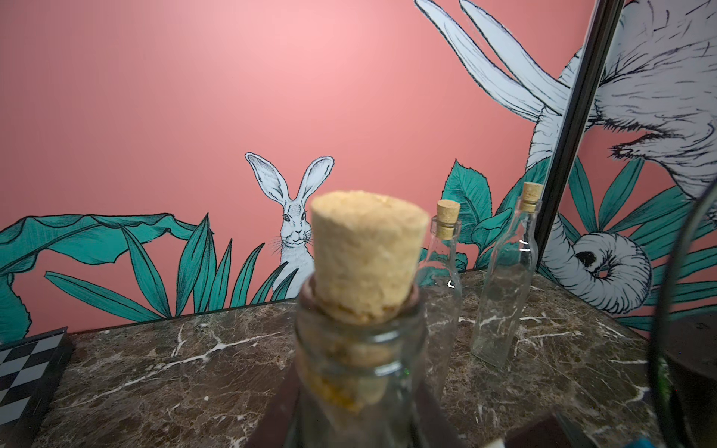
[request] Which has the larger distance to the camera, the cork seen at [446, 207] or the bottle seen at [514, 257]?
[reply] The bottle.
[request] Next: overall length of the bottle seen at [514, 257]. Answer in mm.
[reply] 272 mm.
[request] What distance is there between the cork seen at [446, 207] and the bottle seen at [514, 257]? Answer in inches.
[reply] 6.8 in.
